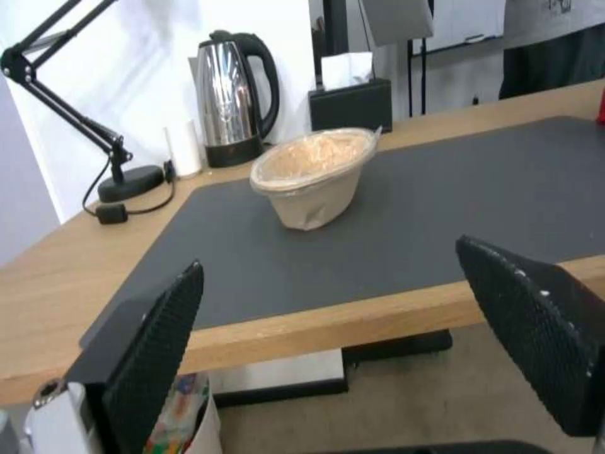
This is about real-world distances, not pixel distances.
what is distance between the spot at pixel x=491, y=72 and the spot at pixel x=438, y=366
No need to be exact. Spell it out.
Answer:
Two hundred eighty-three centimetres
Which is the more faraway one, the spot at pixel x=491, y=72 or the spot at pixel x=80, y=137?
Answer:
The spot at pixel x=491, y=72
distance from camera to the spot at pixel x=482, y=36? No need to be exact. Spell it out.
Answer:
Two hundred eighty-eight centimetres
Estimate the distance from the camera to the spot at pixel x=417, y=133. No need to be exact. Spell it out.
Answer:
Seventy centimetres
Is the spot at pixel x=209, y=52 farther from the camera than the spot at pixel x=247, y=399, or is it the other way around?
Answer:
The spot at pixel x=247, y=399
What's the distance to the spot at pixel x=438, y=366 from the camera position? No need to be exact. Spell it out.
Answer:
One hundred twenty-five centimetres
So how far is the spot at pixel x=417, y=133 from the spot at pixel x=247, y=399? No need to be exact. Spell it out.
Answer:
Ninety-nine centimetres
